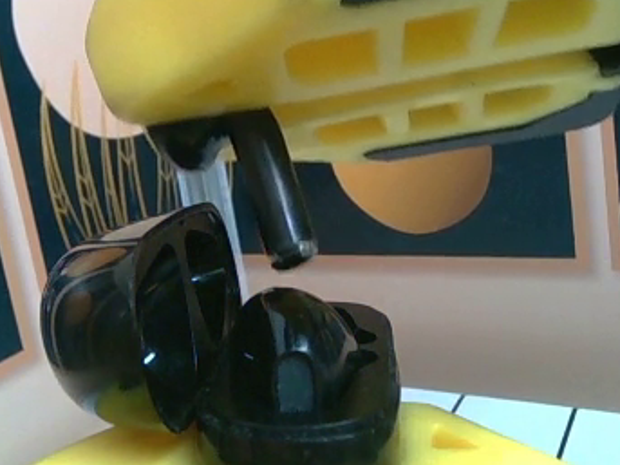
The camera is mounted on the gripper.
(1) Length of the straight line joining the black charging case @ (297, 375) and the black earbud @ (275, 194), in millimeters? Format: JSON
Solution: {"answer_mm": 29}
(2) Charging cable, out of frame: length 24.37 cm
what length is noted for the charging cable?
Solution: 24.37 cm
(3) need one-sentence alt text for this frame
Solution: A yellow gripper holds a black earbud above an open glossy black charging case, with decorative artwork behind.
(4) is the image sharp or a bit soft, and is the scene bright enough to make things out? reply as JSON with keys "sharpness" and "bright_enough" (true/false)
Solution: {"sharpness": "a bit soft", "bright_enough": true}
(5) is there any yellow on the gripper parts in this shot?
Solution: Yes, the gripper parts are yellow.
